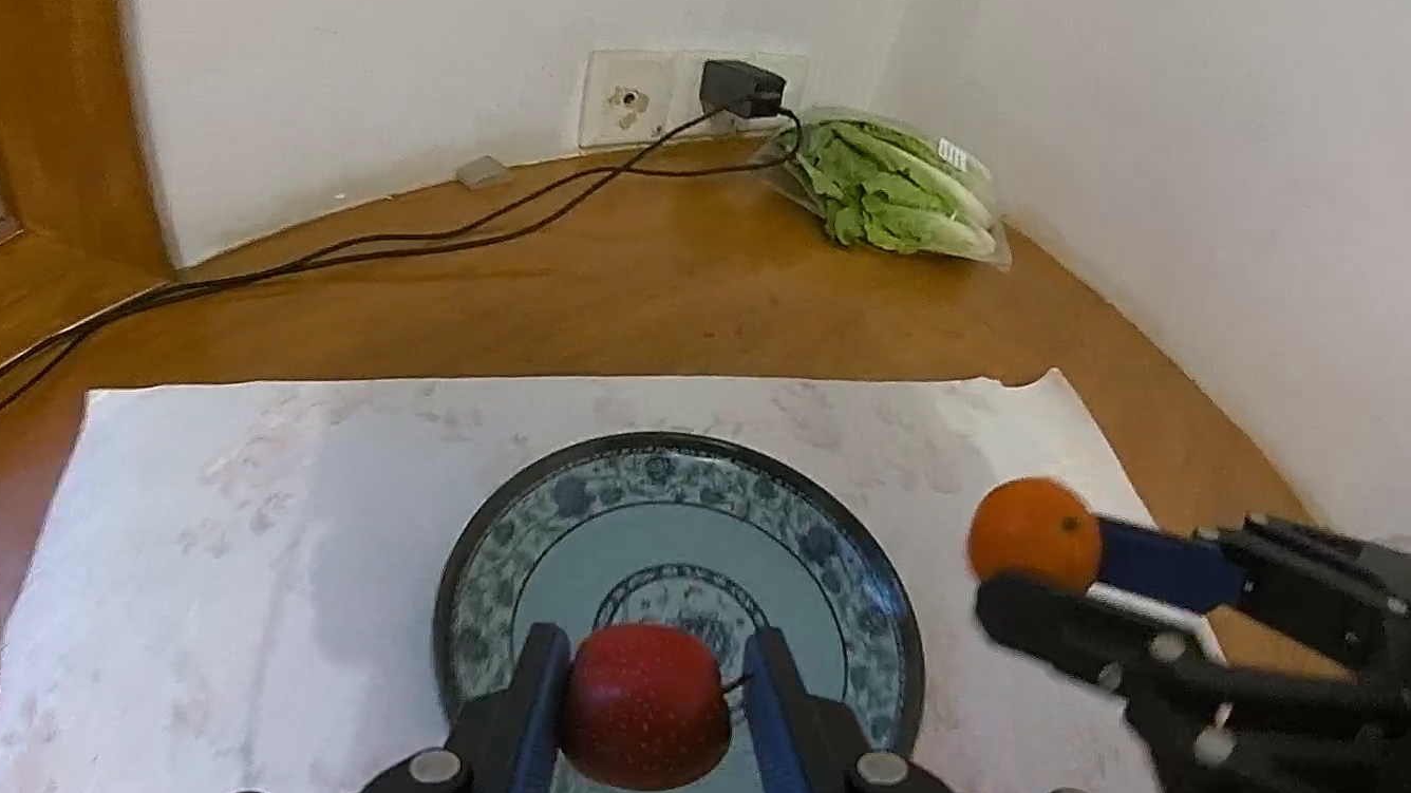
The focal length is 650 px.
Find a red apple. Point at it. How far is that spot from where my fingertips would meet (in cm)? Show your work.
Where the fingertips would meet: pixel (647, 648), depth ≈ 13.1 cm
Red apple: pixel (644, 721), depth ≈ 10.3 cm
Forward = object depth - fingertip depth = 10.3 - 13.1 = -2.8 cm
Right of the fingertips ≈ 0.0 cm
Down from the fingertips ≈ 0.6 cm
Total distance = √(forward² + right² + down²) = √((-2.8)² + 0.0² + 0.6²) = 2.9 cm
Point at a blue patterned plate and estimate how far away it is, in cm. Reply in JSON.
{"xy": [703, 535], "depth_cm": 25.8}
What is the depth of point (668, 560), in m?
0.248
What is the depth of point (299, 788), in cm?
17.1
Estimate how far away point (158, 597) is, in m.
0.197
